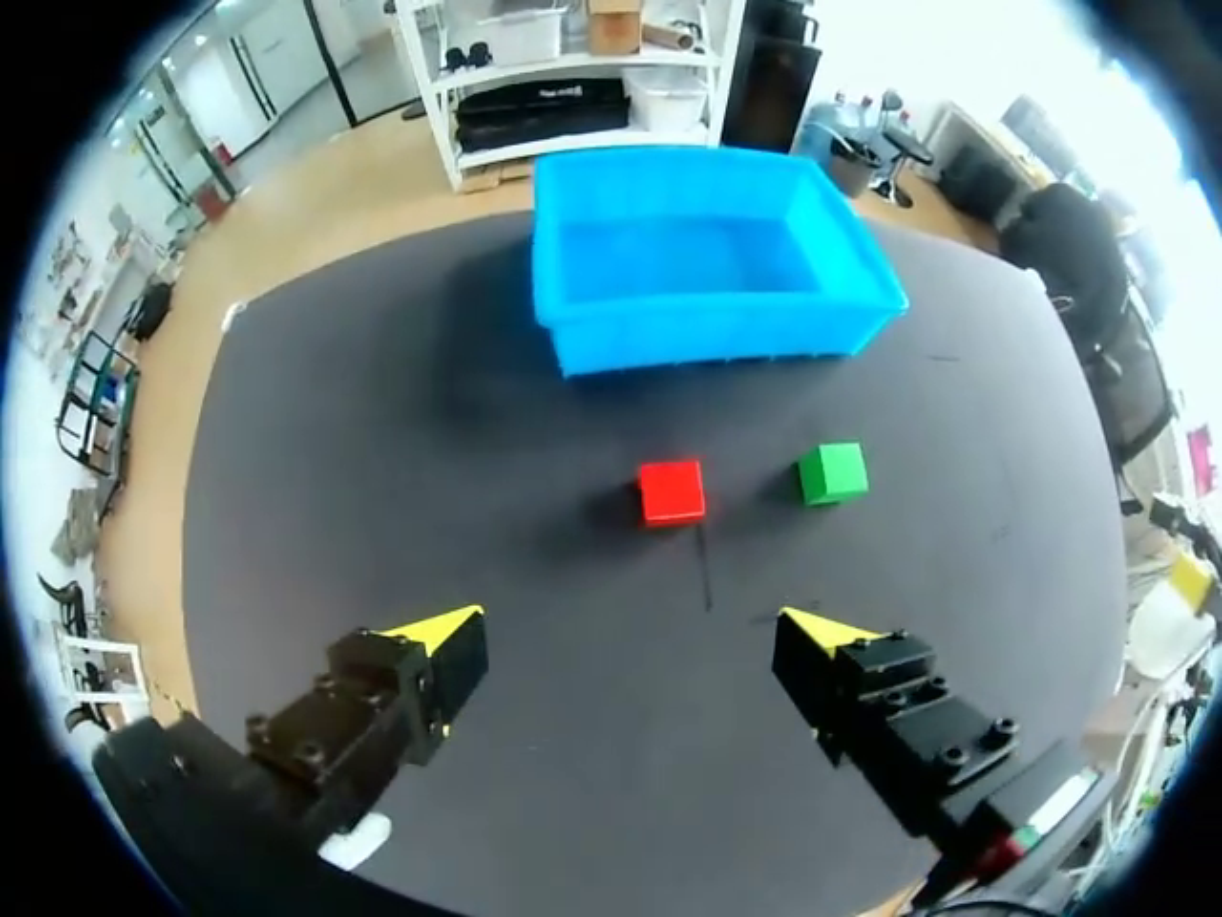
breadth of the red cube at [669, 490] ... 3.2 centimeters
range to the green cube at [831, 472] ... 20.4 centimeters
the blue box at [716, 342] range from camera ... 23.0 centimeters
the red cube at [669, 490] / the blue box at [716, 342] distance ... 9.7 centimeters
